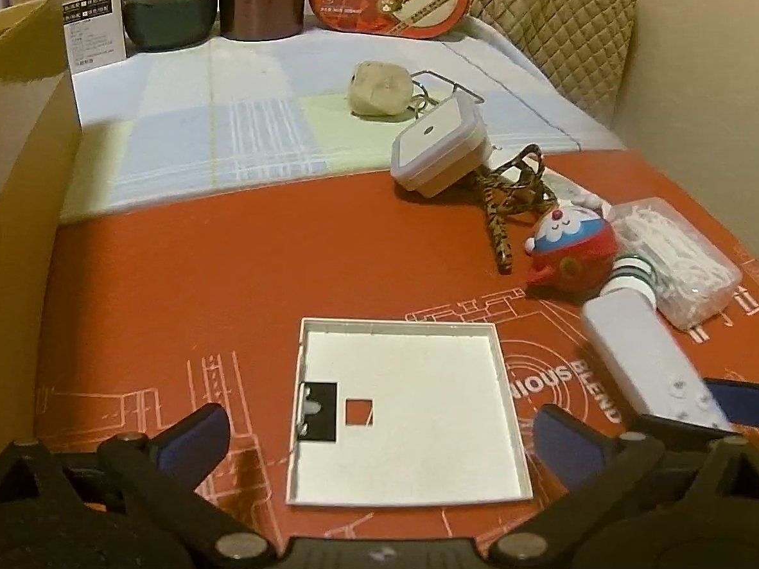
1. Given the white remote located at x=636, y=345, is the white square tray located at x=443, y=438 left or right of it in the image?
left
2. Answer down or up: on screen, which way is the white square tray located at x=443, y=438 from the white remote located at x=636, y=345?
down
3. Is the width of the white square tray located at x=443, y=438 greater than 6 centimetres? Write 1 for yes and 0 for no.
1
